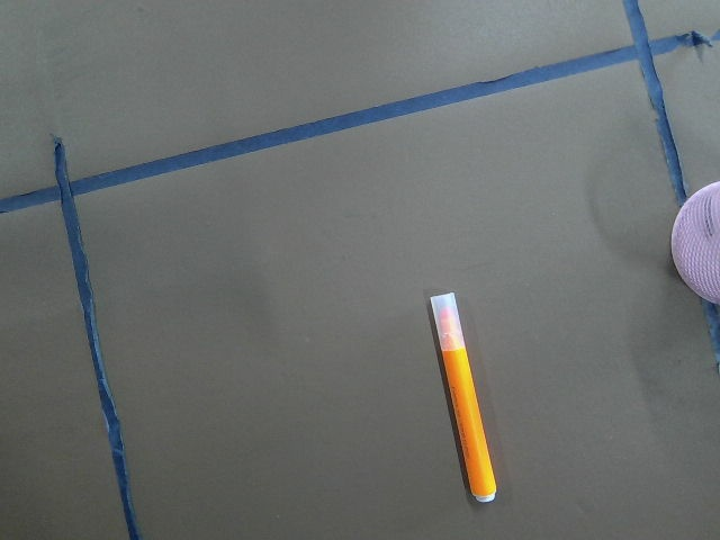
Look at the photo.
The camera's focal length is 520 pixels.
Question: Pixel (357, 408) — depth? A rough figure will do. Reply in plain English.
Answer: Its depth is about 34 cm.

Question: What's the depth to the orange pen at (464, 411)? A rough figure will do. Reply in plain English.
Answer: That's 33 cm.

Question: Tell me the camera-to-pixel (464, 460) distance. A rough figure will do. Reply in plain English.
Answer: It's roughly 34 cm from the lens.

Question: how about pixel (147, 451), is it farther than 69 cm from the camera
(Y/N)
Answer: N.

